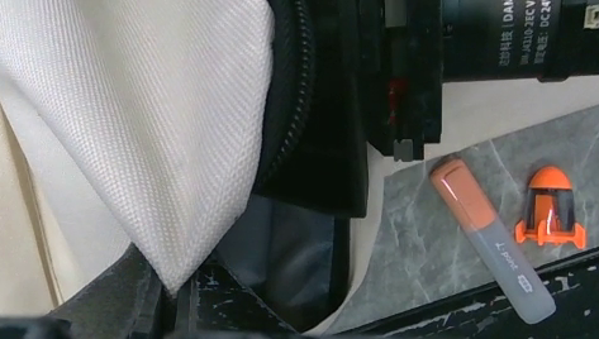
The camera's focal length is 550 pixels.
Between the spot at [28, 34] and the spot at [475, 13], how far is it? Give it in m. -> That's roughly 0.129 metres.
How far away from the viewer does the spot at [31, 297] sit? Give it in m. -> It's about 0.164 metres away.
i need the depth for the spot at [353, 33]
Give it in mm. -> Roughly 154 millimetres from the viewpoint.
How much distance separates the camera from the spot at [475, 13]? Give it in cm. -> 17.5 centimetres or so.
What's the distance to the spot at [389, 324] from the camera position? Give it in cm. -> It's roughly 38.5 centimetres from the lens.
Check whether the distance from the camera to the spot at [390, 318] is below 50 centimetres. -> yes
